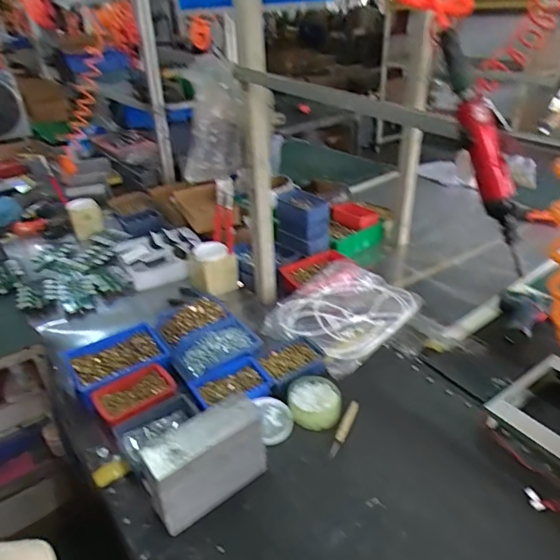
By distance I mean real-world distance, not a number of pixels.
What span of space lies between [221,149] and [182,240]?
1.659 feet

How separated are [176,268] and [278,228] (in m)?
0.33

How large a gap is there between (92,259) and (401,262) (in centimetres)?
99.3

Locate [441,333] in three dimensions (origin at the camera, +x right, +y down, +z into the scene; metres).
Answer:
(0.389, 0.129, 1.095)

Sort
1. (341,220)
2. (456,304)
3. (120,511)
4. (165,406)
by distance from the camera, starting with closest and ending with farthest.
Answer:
(120,511) < (165,406) < (456,304) < (341,220)

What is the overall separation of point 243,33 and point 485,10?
6.322 ft

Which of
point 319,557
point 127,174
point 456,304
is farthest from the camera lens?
point 127,174

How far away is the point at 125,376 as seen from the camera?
37.23 inches

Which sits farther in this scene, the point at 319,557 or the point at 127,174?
the point at 127,174

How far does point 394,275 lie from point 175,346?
797 mm

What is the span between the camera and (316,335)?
3.505 ft

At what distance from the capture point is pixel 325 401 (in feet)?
2.94

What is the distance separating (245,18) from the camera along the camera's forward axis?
0.88 meters

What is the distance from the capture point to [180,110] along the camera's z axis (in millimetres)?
1733

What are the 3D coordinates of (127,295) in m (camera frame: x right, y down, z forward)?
(-0.431, 0.044, 1.287)

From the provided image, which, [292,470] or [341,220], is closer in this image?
[292,470]

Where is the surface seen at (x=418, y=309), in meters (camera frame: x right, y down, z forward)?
(0.354, 0.077, 1.159)

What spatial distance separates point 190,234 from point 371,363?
782 millimetres

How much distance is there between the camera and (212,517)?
0.74 m

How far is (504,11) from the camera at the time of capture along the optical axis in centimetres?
225.7

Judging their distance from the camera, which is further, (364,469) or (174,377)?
(174,377)

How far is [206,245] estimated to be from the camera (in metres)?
1.28

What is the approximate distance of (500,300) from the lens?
116.9 cm
